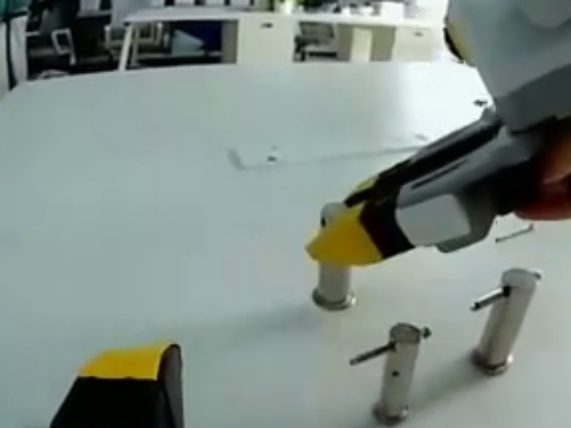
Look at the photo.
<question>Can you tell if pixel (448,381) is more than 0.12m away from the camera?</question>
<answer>Yes.</answer>
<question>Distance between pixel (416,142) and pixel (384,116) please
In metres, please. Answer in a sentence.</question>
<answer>A string stretched from pixel (416,142) to pixel (384,116) would measure 0.114m.</answer>
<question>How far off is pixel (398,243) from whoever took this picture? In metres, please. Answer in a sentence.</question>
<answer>Pixel (398,243) is at a depth of 0.192m.</answer>
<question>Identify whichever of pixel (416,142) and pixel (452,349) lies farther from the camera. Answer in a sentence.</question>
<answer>Ranking pixel (416,142) and pixel (452,349) by depth, the farther comes out as pixel (416,142).</answer>
